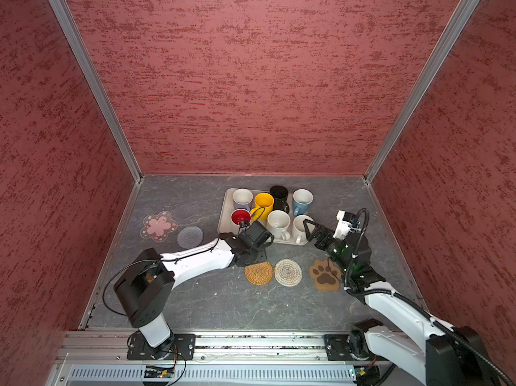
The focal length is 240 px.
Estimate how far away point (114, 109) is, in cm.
99.8
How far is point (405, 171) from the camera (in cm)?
100.8
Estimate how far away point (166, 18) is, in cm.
74.1
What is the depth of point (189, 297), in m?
0.862
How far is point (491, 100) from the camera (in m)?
0.658
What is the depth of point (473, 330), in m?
0.434
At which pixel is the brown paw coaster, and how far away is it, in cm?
(325, 275), 90.5 cm
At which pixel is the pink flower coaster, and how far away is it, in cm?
(157, 227), 104.9 cm
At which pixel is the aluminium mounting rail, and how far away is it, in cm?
(77, 347), 77.8 cm
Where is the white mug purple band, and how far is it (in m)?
(242, 198), 1.096 m
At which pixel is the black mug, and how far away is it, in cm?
(279, 193), 103.8 cm
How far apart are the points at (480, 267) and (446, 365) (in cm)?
44.0
